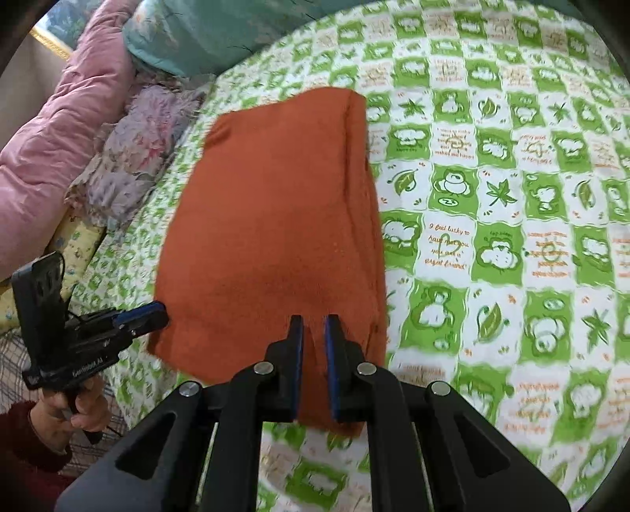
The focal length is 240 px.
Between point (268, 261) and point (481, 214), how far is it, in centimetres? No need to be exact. about 15 centimetres
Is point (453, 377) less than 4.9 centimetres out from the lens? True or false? false
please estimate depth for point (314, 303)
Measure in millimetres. about 136 millimetres
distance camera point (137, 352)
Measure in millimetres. about 271 millimetres
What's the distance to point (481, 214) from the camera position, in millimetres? about 142 millimetres
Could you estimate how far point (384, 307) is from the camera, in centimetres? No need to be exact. about 15 centimetres
